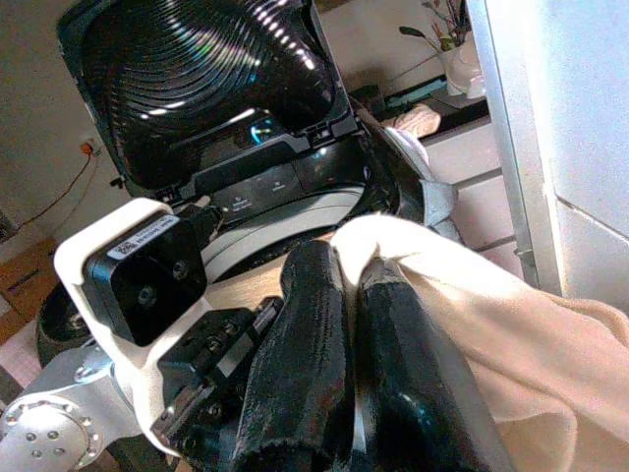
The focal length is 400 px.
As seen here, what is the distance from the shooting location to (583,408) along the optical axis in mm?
82

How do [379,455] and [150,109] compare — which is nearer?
[379,455]

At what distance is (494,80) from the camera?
31.4 cm

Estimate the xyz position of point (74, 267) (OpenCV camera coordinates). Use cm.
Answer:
(-7.8, 1.2, 13.2)

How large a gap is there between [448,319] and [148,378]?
120 millimetres

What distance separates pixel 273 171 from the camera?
812 mm

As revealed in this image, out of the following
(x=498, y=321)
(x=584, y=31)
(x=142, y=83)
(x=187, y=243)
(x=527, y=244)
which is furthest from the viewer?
(x=142, y=83)

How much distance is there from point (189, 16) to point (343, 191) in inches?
16.25

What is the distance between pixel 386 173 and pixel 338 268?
0.449 m

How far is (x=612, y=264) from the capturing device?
0.913ft

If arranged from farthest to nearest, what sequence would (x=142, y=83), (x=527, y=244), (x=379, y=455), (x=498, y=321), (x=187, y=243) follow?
1. (x=142, y=83)
2. (x=527, y=244)
3. (x=187, y=243)
4. (x=498, y=321)
5. (x=379, y=455)

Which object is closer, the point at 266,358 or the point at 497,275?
the point at 266,358

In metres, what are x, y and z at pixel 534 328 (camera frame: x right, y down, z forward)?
(0.050, 0.022, 0.089)

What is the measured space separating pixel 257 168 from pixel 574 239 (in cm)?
60.1

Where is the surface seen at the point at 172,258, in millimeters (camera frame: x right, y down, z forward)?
(-53, 10, 153)

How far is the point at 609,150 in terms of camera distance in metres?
0.237

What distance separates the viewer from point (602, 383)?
0.084 m

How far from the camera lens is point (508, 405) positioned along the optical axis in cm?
8.1

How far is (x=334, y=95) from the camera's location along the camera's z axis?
0.724m

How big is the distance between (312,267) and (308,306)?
0.012 metres

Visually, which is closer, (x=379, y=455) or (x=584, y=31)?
(x=379, y=455)

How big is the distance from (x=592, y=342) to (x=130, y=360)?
0.145 metres

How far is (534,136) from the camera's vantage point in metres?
0.313
